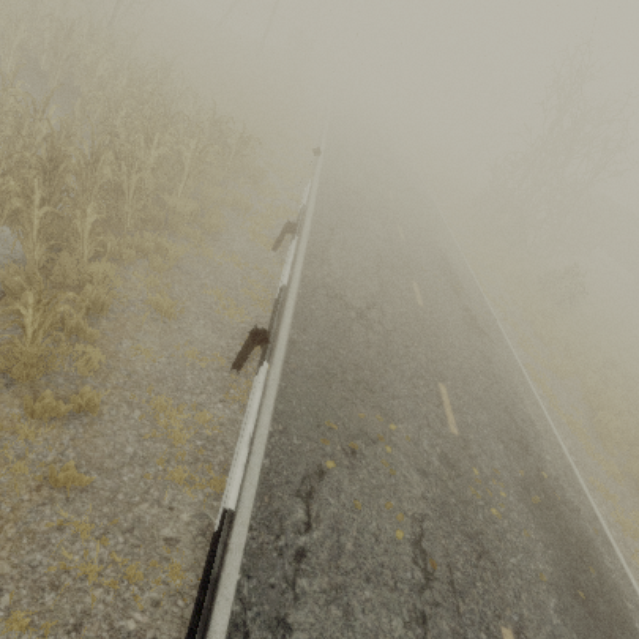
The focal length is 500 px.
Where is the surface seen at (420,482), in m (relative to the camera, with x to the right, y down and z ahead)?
(1.58, 2.51, 7.83)

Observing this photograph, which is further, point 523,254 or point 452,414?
point 523,254

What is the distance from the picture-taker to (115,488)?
18.3 ft

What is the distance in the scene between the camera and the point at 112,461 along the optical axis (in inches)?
229

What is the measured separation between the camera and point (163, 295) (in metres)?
8.73

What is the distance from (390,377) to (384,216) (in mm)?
10941

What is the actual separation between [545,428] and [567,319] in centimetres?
1101

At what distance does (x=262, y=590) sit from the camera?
5.29 metres

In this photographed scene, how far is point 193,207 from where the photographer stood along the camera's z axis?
10609 millimetres

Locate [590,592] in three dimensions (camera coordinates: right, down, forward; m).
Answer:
(4.27, 4.28, 7.87)

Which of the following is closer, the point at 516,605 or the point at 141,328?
the point at 516,605

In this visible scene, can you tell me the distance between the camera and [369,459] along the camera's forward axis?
7687mm

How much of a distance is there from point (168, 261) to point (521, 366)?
10.3 metres

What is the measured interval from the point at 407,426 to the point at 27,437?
5.78 meters

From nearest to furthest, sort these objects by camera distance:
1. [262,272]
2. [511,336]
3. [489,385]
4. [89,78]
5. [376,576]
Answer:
[376,576] → [262,272] → [489,385] → [89,78] → [511,336]

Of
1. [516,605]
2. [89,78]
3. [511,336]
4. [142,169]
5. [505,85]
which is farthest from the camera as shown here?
[505,85]

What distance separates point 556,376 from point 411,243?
264 inches

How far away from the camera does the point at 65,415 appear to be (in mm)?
5979

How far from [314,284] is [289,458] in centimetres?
548

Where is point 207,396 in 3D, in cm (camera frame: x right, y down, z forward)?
(-161, 111, 738)

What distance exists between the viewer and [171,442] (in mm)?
6426

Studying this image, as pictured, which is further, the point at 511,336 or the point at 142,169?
the point at 511,336

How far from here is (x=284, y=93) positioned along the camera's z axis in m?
30.4
